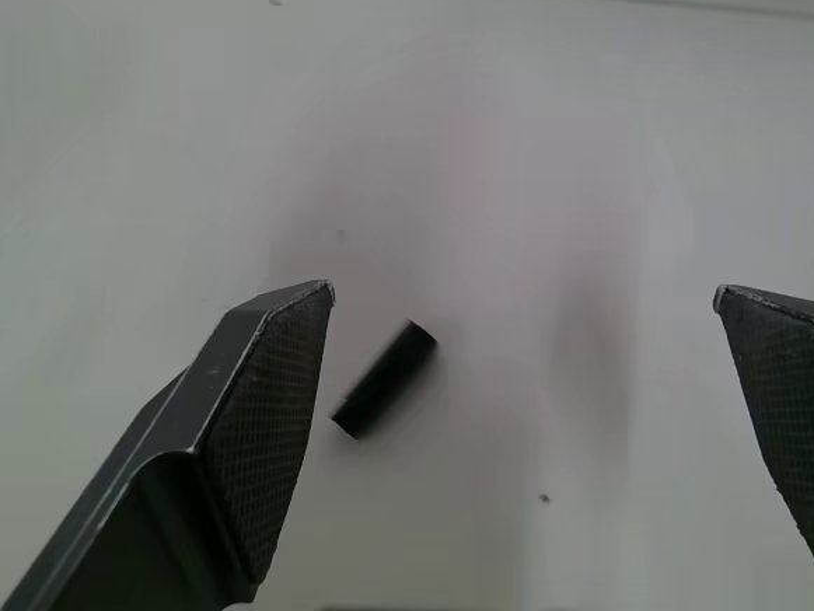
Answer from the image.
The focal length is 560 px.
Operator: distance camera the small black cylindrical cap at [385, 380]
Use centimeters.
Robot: ~14.2 cm
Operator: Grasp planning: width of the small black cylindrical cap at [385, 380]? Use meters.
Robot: ~0.011 m
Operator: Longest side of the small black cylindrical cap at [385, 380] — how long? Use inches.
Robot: ~1.3 in
